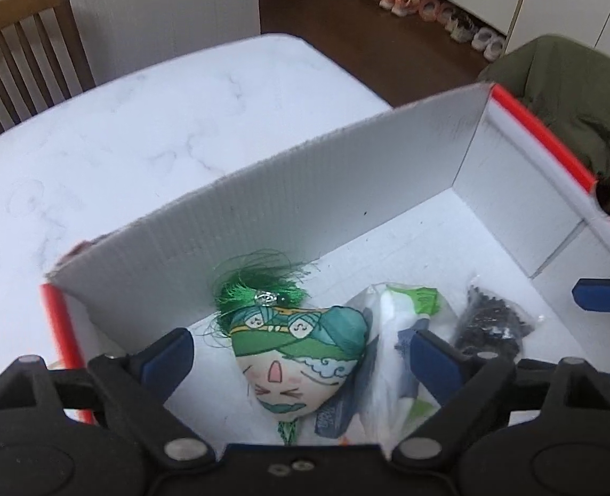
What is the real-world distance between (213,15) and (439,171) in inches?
41.95

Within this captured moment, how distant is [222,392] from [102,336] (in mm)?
81

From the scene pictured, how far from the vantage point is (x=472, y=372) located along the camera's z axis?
0.100m

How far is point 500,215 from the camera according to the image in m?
0.273

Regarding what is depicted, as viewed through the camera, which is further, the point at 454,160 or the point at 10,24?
the point at 10,24

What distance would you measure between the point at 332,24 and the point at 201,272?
6.631 ft

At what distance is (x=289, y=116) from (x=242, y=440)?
0.905ft

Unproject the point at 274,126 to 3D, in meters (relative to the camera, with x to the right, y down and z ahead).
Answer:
(-0.028, -0.110, 0.348)

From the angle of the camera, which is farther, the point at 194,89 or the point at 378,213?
the point at 194,89

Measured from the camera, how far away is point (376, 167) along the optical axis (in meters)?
0.231

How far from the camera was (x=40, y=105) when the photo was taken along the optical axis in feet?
2.737

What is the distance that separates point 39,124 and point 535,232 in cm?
48.8

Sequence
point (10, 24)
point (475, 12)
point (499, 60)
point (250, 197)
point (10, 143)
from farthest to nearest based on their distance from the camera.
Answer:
point (475, 12) > point (10, 24) > point (499, 60) > point (10, 143) > point (250, 197)

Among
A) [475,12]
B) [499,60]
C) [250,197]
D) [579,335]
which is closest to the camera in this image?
[250,197]

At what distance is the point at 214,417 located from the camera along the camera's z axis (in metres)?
0.221

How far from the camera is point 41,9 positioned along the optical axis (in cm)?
62.0

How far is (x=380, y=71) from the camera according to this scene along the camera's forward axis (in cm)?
162.6

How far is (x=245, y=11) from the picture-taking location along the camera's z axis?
3.570ft

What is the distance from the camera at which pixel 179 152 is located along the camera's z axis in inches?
13.00

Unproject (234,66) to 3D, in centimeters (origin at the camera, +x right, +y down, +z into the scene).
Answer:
(-7.7, -19.6, 39.6)

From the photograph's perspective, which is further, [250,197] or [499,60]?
[499,60]

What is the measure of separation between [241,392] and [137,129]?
0.859 feet

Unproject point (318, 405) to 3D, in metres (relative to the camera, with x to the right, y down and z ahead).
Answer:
(0.007, 0.083, 0.200)
